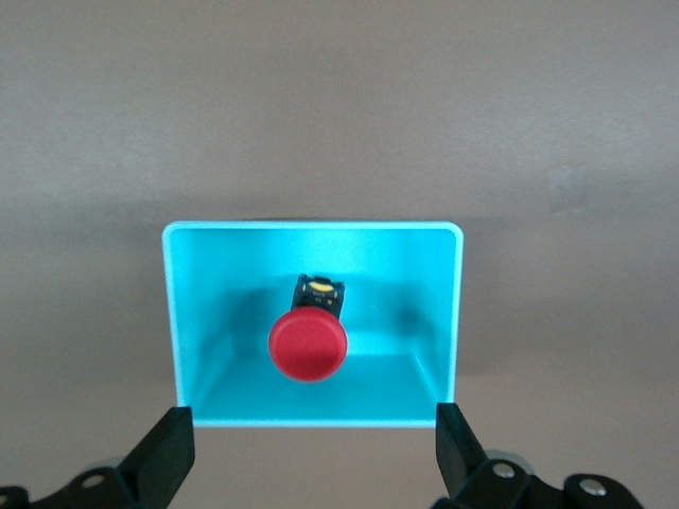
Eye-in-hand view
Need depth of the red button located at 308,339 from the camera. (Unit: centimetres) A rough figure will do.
20

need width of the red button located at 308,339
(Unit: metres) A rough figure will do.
0.04

